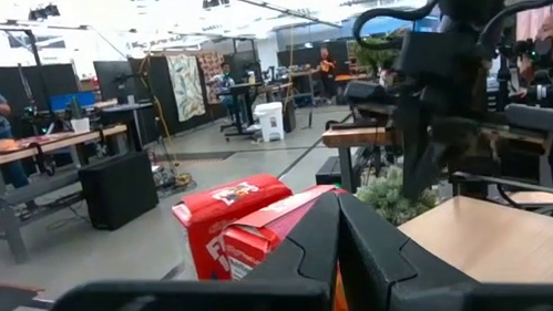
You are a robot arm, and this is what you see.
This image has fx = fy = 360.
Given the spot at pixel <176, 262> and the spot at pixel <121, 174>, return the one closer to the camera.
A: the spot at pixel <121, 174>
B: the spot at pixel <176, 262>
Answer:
B
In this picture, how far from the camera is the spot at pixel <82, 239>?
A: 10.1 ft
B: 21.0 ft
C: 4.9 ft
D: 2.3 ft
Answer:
A
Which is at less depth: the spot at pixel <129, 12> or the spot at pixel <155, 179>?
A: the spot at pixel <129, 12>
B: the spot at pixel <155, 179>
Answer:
B
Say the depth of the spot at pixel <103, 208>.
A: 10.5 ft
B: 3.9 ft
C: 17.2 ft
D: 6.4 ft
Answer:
A
